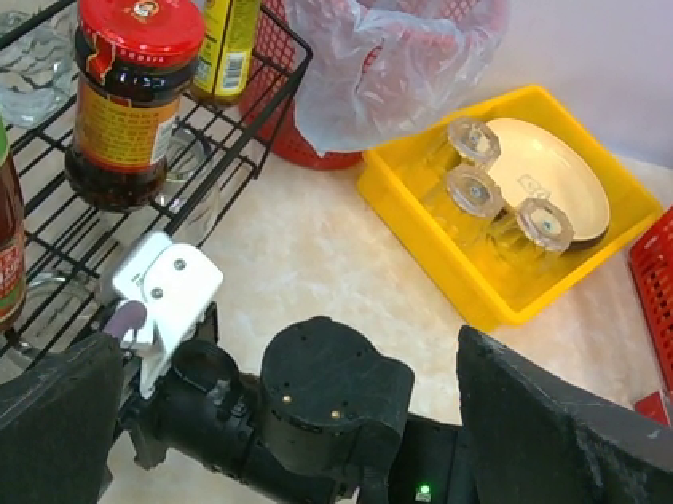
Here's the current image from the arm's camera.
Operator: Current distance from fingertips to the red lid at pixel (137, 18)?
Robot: 23.6 centimetres.
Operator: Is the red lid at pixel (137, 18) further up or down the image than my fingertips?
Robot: Up.
